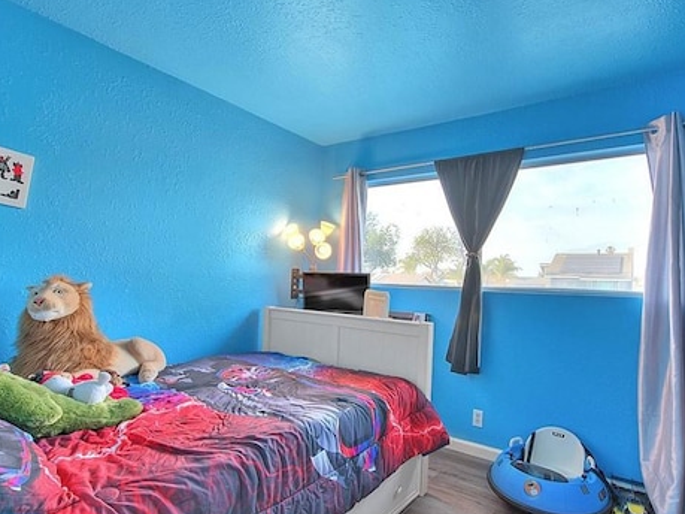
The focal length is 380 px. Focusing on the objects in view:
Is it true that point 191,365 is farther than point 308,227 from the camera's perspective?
No

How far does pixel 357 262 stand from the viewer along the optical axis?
311cm

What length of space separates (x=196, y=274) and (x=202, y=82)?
119cm

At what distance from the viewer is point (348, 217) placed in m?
3.16

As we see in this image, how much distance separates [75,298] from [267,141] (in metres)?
1.69

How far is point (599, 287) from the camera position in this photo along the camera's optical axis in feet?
6.83

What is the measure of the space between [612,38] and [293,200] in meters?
2.33

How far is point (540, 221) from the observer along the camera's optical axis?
7.76 feet

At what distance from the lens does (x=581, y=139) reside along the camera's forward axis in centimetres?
214

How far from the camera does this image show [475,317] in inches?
95.3

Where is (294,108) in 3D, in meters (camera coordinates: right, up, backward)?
(-0.31, 1.02, -2.77)

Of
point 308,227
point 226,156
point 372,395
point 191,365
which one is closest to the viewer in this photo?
point 372,395

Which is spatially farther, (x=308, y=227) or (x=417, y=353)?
(x=308, y=227)

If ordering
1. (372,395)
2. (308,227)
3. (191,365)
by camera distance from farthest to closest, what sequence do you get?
(308,227), (191,365), (372,395)

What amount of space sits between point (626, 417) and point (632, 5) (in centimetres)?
203

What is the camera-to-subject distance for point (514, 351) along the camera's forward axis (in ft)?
7.63

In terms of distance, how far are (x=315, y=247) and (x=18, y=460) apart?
239 centimetres

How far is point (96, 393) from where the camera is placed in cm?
149

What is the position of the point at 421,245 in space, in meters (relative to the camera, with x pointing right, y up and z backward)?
(0.63, 0.08, -2.90)

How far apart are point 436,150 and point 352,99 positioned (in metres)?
0.72

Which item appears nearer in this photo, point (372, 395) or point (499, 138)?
point (372, 395)

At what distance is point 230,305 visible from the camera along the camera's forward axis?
2826mm

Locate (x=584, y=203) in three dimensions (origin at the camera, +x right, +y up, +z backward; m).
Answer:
(1.51, 0.33, -2.20)
